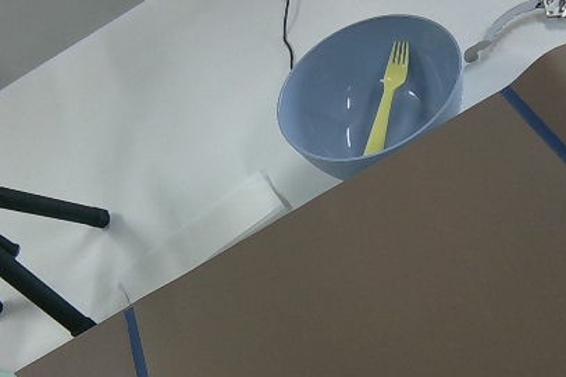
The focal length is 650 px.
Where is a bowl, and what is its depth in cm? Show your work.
Location: (331, 95)
Edge pixels: (287, 138), (453, 39)
Size in pixels = √((453 - 287)² + (138 - 39)²) = 193 px
Real size ≈ 19.2 cm
Depth = focal length × real size / size in pixels = 650 × 19.2 / 193 = 64.7 cm
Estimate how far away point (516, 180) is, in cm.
52.0
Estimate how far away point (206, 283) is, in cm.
58.1
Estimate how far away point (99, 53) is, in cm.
104.2
